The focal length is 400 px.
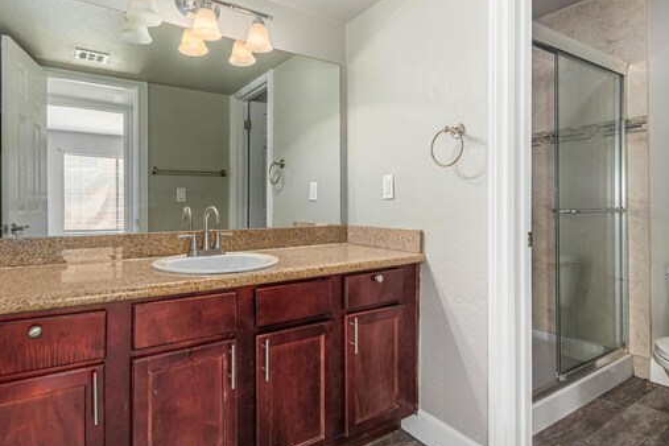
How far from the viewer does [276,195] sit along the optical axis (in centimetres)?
207

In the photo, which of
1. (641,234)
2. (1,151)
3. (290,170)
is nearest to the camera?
(1,151)

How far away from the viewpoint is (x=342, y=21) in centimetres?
223

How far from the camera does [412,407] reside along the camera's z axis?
73.4 inches

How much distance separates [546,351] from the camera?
8.02 ft

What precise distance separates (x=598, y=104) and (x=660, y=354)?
1.43 meters

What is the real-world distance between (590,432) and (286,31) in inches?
96.4

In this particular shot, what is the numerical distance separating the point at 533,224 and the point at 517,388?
146 centimetres

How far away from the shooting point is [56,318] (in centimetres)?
102

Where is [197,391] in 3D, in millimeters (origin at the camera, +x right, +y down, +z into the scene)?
(-438, 532, 1256)

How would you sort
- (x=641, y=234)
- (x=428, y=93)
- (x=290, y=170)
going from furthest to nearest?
1. (x=641, y=234)
2. (x=290, y=170)
3. (x=428, y=93)

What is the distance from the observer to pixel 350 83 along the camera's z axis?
7.35 feet

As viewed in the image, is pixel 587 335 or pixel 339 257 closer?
pixel 339 257

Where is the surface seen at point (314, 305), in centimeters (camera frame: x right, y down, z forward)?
(-8, 31, 152)

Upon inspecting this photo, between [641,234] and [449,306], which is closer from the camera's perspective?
[449,306]

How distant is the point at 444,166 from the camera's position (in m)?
1.74

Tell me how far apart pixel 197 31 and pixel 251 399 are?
1506mm

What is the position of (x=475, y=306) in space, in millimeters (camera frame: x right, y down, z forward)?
(560, 333, 1658)

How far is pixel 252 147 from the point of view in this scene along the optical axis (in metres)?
2.01

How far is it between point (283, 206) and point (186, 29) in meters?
0.96

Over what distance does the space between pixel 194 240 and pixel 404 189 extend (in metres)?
1.00

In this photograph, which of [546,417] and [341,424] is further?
[546,417]

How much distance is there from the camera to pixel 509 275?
4.99ft
